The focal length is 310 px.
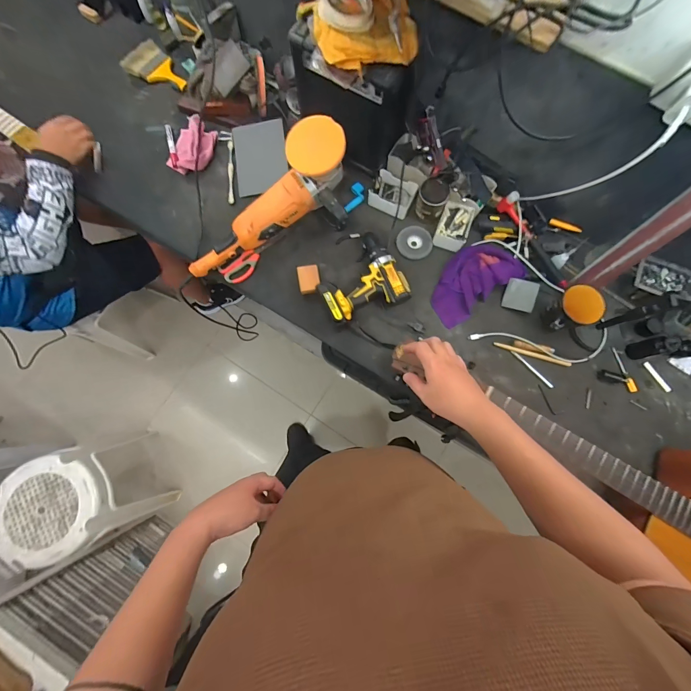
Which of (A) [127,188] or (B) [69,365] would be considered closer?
(A) [127,188]

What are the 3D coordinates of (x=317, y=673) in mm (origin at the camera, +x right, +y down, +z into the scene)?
(-16, 182, 175)

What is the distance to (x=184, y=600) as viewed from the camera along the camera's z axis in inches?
15.17

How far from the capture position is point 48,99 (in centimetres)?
87.5

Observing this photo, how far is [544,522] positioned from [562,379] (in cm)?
45.5

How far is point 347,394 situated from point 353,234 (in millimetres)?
832

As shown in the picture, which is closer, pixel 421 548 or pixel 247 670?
pixel 247 670

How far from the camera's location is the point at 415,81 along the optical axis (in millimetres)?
706

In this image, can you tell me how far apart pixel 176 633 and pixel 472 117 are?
101.5 centimetres

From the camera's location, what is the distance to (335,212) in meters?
0.705

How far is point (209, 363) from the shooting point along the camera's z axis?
1.510 meters

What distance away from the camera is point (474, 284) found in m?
0.774

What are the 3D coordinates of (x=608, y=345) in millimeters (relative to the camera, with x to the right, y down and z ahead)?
(630, 0, 751)

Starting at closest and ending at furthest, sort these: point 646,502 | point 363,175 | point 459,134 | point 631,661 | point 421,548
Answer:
point 631,661, point 421,548, point 646,502, point 459,134, point 363,175

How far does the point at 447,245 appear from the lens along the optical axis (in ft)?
2.592

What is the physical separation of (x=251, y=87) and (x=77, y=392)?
1338 millimetres

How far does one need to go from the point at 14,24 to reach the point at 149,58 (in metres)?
0.445

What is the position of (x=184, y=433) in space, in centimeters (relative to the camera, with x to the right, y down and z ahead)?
(-75.0, 41.0, 146.3)

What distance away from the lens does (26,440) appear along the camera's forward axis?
1.466 meters

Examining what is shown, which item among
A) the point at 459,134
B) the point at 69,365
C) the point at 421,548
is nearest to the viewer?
the point at 421,548

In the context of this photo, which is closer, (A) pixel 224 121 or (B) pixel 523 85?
(B) pixel 523 85

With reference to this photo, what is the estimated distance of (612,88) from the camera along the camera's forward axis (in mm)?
559

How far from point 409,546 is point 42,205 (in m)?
1.030
